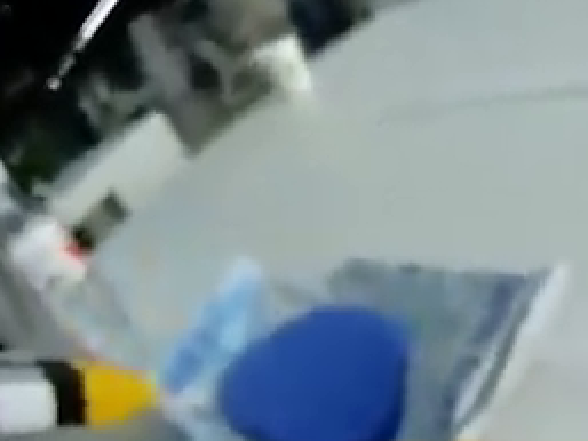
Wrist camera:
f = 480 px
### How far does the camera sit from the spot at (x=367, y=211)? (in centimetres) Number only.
31.3

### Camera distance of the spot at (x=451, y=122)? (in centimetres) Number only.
35.4

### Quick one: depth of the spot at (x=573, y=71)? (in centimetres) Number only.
31.4

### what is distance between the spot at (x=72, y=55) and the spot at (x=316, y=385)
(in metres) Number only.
5.133

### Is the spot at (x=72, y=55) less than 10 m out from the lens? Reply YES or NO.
YES.

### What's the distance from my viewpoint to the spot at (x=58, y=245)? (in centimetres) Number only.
34.6

